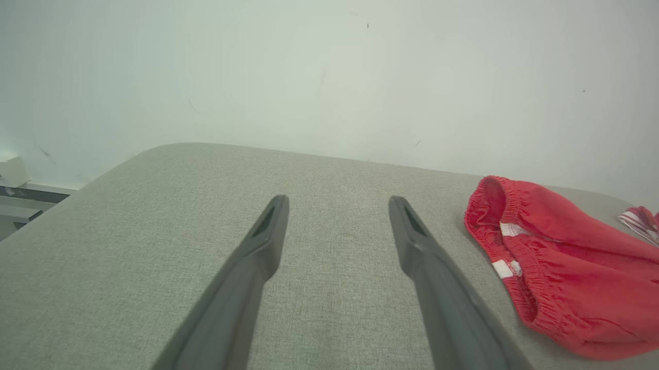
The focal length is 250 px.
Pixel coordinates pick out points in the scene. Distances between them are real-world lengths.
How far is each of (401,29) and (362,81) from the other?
0.445 feet

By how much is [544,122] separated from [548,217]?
524 millimetres

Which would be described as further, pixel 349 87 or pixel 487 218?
pixel 349 87

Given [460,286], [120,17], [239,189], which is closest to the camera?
[460,286]

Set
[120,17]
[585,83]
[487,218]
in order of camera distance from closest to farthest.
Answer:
[487,218]
[120,17]
[585,83]

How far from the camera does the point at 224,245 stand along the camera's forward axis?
250mm

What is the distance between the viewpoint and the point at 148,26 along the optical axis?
0.53m

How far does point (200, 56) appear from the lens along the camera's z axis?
56.0 cm

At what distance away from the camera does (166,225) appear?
0.27 m

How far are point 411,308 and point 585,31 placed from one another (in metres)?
0.77

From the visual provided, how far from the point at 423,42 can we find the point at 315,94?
0.888 ft

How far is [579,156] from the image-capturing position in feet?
2.22

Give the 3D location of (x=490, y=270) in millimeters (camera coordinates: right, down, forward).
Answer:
(174, 81, 261)

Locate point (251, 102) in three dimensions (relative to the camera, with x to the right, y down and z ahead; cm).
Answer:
(-19.5, -23.3, 61.2)

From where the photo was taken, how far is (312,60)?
1.860ft

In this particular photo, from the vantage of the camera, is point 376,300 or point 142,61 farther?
point 142,61

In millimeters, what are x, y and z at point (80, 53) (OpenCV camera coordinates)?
(-596, -342, 546)

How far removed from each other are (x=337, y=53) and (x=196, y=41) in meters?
0.32

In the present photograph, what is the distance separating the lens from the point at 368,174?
1.374 ft

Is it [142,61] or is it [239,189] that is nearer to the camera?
[239,189]

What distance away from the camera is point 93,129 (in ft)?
2.10

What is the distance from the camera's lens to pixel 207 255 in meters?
0.24

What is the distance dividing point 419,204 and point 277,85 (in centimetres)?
44.9
